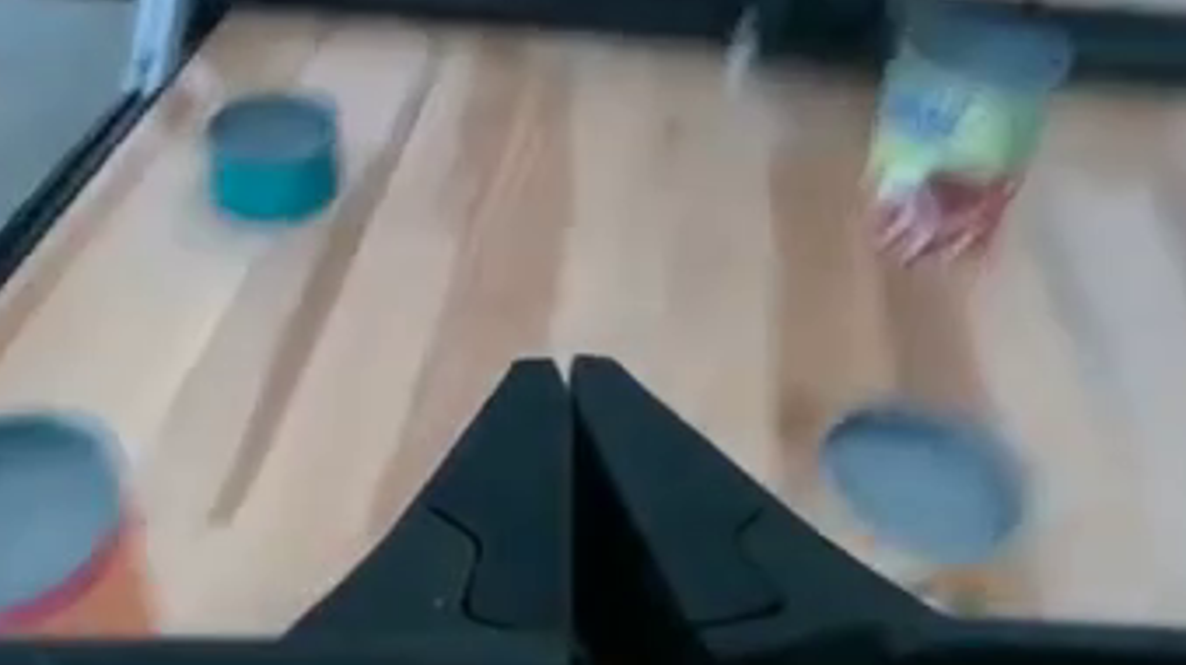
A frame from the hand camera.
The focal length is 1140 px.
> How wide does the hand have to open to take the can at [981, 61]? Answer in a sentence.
I'd say 2.4 in.
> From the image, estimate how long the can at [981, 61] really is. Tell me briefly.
Estimated 4.4 in.
